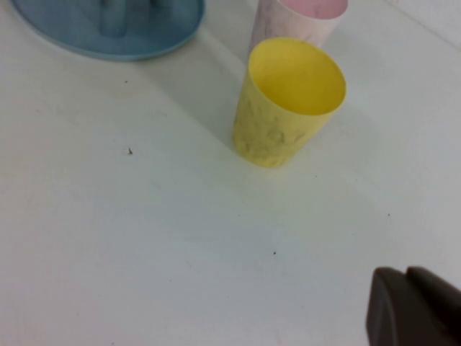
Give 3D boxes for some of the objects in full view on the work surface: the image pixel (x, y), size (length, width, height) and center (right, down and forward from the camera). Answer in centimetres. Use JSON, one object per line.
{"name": "yellow cup", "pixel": [291, 89], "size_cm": [7.5, 7.4, 8.5], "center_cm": [3.8, -4.9, 35.8]}

